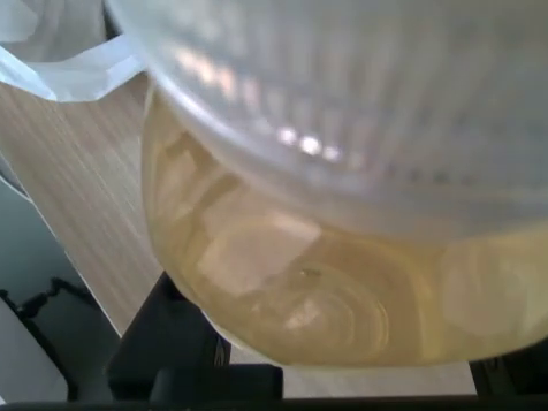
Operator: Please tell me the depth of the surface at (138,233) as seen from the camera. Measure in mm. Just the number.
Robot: 373
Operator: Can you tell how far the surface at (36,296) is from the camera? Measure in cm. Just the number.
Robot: 95.8
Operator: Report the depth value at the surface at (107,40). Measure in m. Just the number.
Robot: 0.449
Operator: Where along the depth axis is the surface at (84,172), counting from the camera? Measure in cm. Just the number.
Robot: 38.5
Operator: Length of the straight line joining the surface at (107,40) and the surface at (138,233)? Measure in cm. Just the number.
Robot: 23.8
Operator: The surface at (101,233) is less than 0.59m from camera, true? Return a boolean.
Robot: true
